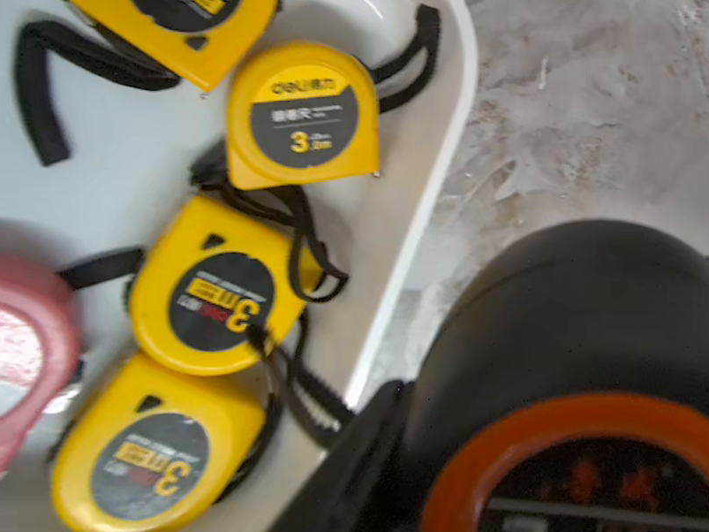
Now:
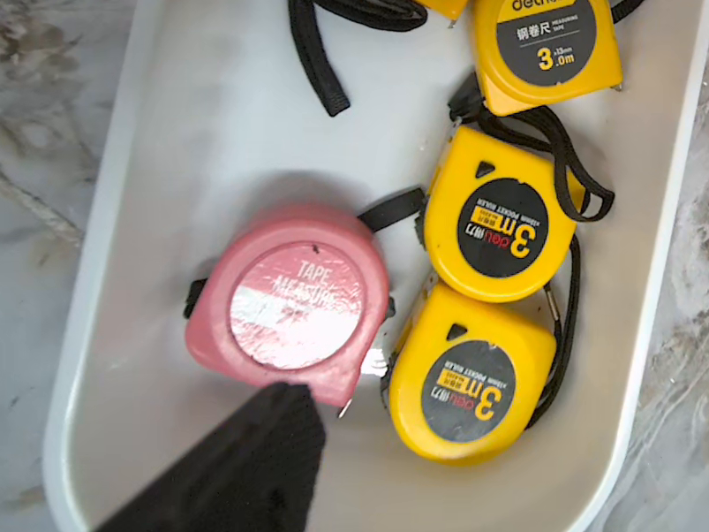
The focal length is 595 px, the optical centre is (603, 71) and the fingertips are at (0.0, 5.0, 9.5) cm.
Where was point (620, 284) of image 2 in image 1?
[338, 364]
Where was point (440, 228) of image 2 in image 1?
[149, 297]
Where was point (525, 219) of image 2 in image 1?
[249, 294]
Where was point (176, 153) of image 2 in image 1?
out of view
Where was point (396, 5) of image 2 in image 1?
[147, 64]
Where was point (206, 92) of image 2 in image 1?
out of view
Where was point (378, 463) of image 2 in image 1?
out of view
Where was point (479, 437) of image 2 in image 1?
[155, 514]
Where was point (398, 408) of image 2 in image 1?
[62, 482]
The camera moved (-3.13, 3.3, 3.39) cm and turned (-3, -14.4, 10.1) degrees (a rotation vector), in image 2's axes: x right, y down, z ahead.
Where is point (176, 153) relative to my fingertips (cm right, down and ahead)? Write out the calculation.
Same point in image 1: out of view, so can't triangulate
Estimated depth ≈ 19.3 cm
Right of the camera ≈ -13.9 cm
Down from the camera ≈ 2.5 cm
Offset = (right, down, depth) - fingertips = (-13.9, 2.5, 19.3) - (0.0, 5.0, 9.5) = (-13.9, -2.5, 9.8) cm
Would the fingertips close on that exact spot? no
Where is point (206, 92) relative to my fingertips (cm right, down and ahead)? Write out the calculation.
Same point in image 1: out of view, so can't triangulate
Estimated depth ≈ 20.6 cm
Right of the camera = (x - centre x) * depth / focal length = (206 - 603) * 20.6 / 595 = -13.7 cm
Down from the camera = (y - centre y) * depth / focal length = (92 - 71) * 20.6 / 595 = 0.7 cm
Offset = (right, down, depth) - fingertips = (-13.7, 0.7, 20.6) - (0.0, 5.0, 9.5) = (-13.7, -4.3, 11.1) cm
Would the fingertips close on that exact spot? no
